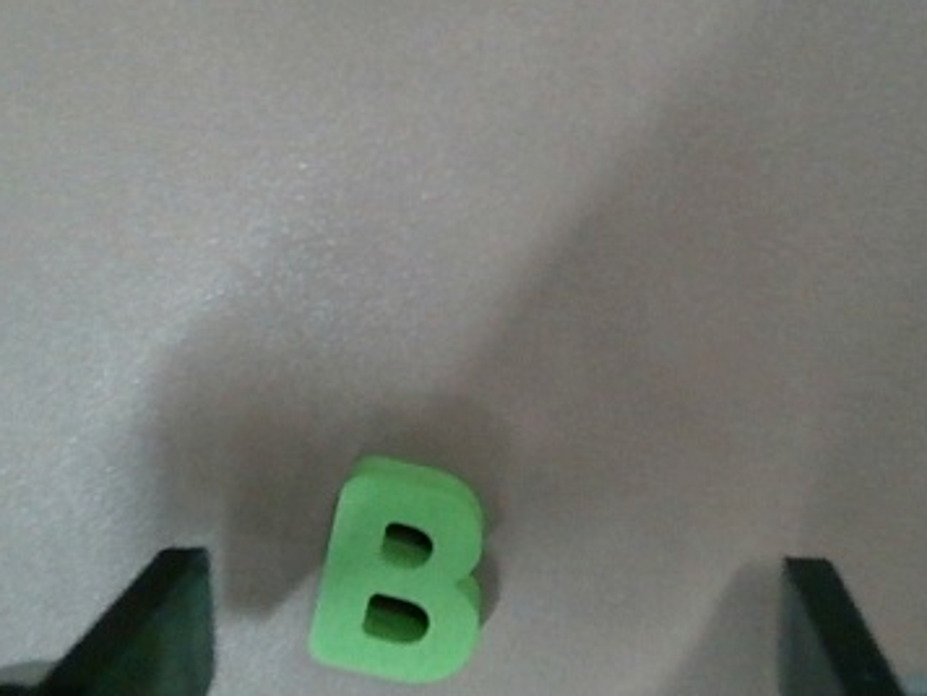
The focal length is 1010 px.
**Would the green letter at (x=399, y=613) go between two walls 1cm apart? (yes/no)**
no

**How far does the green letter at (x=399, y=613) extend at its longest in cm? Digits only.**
3.2

